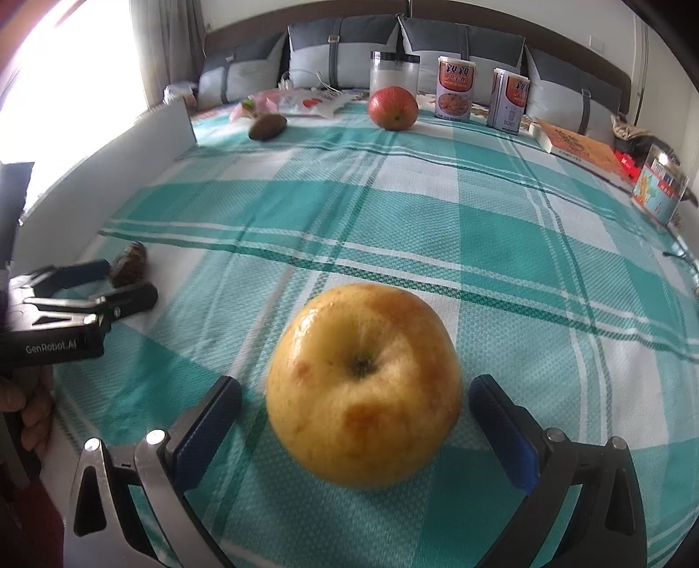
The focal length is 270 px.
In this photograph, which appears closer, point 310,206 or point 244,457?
point 244,457

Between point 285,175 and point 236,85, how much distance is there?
1361 millimetres

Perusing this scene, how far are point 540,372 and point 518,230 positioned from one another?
11.6 cm

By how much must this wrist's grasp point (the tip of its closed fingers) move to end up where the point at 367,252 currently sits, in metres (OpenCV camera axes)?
(0.007, -0.066, 0.033)

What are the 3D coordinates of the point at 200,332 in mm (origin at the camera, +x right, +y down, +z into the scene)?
(-83, 17, 130)

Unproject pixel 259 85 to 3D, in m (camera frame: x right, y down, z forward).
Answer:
(-0.480, -1.099, 0.986)

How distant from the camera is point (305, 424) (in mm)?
70

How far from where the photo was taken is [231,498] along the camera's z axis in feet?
0.261

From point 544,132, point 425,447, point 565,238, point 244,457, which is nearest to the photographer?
point 425,447

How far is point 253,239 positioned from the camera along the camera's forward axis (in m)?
0.174

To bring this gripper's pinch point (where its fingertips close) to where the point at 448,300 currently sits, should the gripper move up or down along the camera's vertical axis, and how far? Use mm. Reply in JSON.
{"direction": "up", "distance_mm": 36}

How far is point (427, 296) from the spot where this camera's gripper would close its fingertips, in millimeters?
55

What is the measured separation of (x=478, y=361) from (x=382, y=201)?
138mm

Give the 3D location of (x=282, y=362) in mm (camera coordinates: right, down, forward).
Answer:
(-22, 19, 80)

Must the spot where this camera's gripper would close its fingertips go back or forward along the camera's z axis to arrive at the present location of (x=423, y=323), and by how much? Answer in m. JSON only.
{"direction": "back", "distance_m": 0.046}

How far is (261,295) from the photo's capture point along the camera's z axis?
0.473 feet

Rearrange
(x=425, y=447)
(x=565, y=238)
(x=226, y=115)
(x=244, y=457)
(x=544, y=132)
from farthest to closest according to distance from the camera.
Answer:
(x=226, y=115)
(x=544, y=132)
(x=565, y=238)
(x=244, y=457)
(x=425, y=447)

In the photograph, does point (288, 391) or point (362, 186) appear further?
point (362, 186)

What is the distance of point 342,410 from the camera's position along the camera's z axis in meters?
0.068

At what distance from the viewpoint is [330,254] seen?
0.161m

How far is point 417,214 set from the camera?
184mm

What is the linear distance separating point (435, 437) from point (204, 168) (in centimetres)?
35.8

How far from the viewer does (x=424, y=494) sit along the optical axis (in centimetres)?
8.1

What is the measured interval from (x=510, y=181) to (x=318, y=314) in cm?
25.9

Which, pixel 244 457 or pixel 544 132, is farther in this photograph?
pixel 544 132

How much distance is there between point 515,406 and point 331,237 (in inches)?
5.60

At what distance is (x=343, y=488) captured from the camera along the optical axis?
8.5 centimetres
